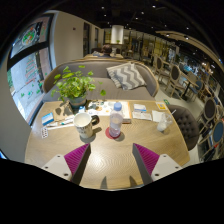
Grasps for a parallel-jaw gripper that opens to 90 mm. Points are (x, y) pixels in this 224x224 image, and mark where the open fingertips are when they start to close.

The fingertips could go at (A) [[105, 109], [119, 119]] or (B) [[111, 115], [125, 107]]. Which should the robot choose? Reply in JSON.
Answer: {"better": "B", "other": "misses"}

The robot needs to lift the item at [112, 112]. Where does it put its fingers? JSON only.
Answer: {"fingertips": [[110, 110], [123, 112]]}

